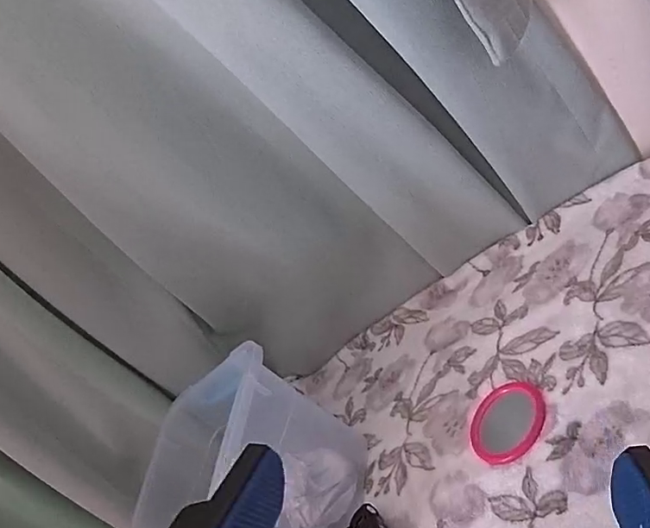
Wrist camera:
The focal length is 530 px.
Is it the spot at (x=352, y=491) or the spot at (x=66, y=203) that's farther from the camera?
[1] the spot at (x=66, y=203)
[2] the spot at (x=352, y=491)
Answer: 1
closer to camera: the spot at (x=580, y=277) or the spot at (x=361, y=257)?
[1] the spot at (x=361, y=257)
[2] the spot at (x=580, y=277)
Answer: 2
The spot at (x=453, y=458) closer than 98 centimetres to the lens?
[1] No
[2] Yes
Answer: 2
